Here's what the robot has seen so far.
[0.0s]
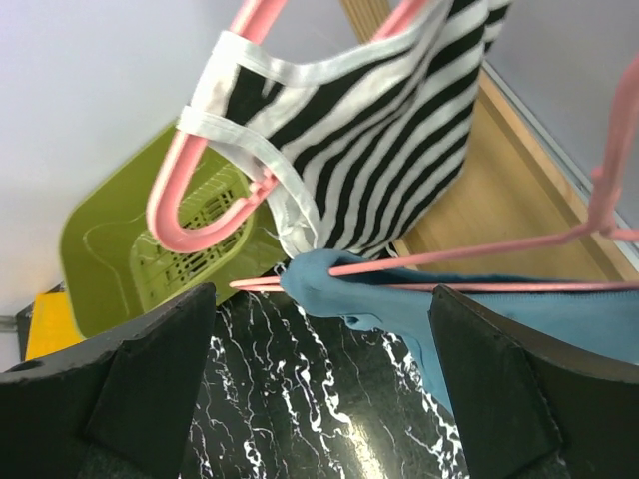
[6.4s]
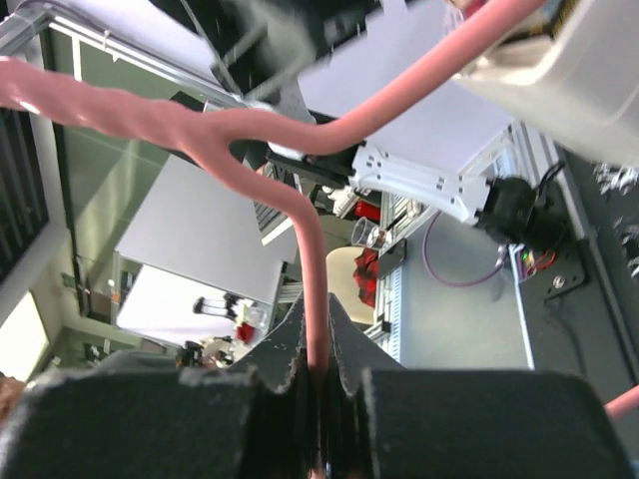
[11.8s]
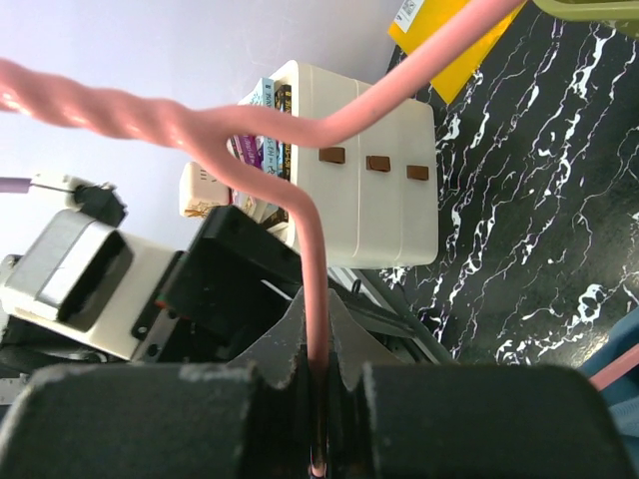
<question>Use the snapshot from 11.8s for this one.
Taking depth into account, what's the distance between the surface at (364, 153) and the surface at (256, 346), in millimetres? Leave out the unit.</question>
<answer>500</answer>
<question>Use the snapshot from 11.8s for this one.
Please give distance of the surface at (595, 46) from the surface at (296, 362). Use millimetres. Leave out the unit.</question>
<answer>527</answer>
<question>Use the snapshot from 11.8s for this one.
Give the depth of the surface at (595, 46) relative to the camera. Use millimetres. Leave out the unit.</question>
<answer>432</answer>
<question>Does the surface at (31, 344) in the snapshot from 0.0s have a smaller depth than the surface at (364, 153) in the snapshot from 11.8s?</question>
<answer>No</answer>
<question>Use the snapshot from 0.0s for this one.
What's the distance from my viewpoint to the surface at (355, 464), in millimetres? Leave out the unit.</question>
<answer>576</answer>
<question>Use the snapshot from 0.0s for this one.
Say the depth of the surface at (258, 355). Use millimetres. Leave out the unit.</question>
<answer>680</answer>
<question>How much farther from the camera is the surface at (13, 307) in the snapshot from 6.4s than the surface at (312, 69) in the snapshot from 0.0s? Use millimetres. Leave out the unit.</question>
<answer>3458</answer>
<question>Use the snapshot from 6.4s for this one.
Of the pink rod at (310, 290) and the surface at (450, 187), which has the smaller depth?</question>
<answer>pink rod at (310, 290)</answer>
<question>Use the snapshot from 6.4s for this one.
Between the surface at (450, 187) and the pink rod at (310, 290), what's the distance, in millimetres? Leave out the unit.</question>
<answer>501</answer>
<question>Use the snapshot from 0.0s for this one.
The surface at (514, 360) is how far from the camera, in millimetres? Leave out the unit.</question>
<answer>82</answer>
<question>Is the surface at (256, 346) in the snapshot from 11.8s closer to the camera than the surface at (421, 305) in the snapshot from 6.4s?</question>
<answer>Yes</answer>
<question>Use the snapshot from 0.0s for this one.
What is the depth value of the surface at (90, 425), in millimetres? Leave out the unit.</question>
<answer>71</answer>
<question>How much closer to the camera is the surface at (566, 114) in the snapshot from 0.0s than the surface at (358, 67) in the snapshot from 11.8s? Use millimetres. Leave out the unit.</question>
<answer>253</answer>
